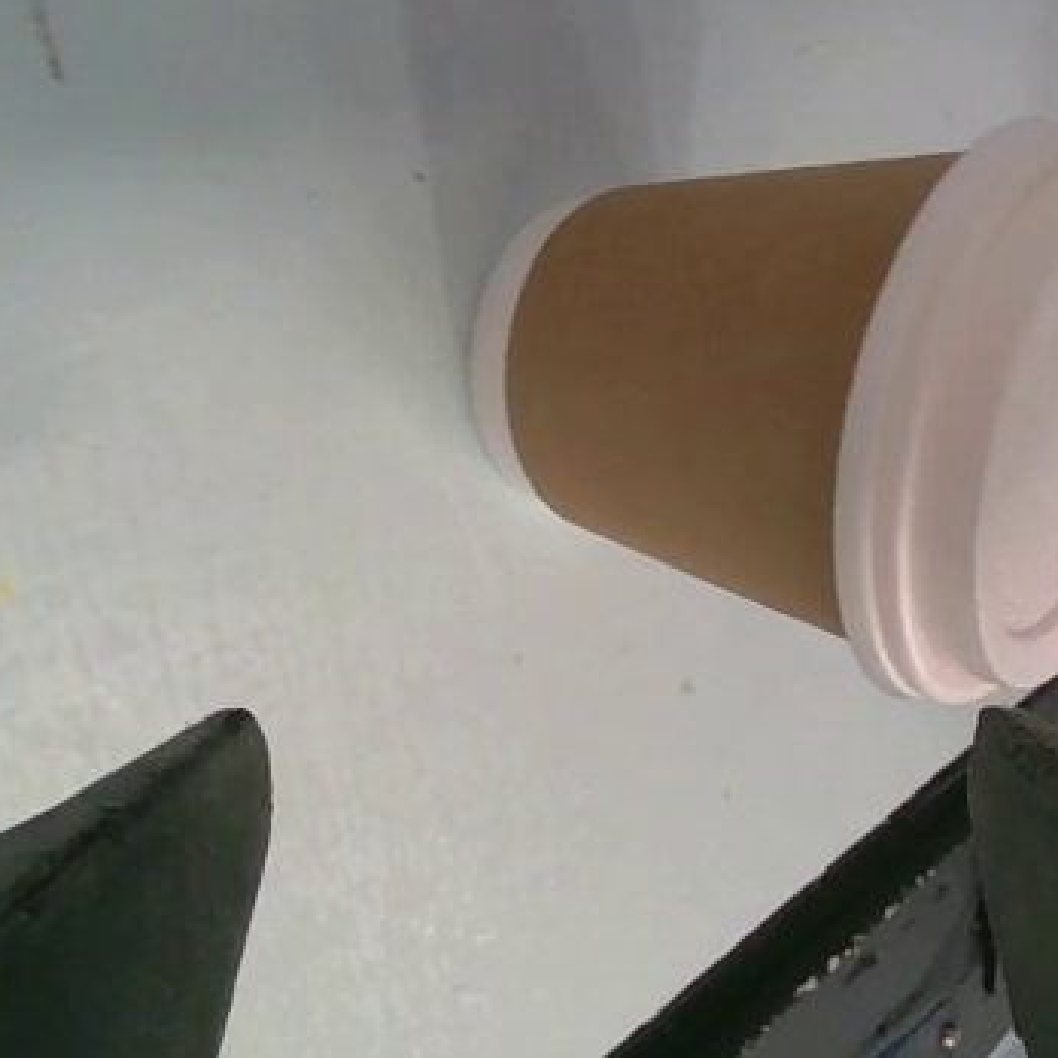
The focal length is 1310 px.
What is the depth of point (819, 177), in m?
0.204
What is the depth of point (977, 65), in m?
0.355
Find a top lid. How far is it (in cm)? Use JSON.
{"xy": [1029, 399], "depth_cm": 18.0}
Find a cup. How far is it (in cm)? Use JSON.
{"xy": [843, 375], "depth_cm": 17.4}
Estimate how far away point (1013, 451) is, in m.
0.181
